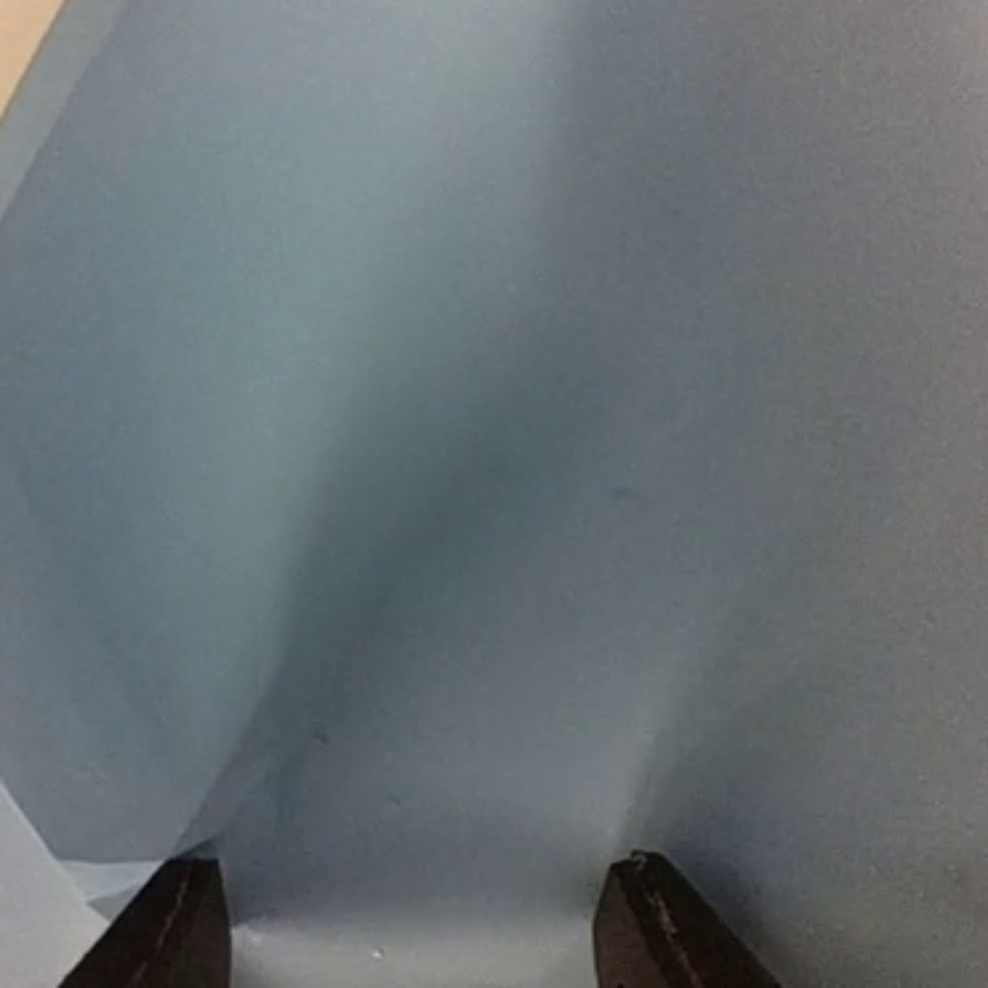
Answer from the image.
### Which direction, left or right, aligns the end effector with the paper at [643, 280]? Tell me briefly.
Right, that's it.

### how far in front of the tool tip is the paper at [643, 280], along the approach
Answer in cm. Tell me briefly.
Close to 3.9 centimetres.

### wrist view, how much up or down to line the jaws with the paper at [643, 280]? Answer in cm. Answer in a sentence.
It's 5.8 centimetres up.

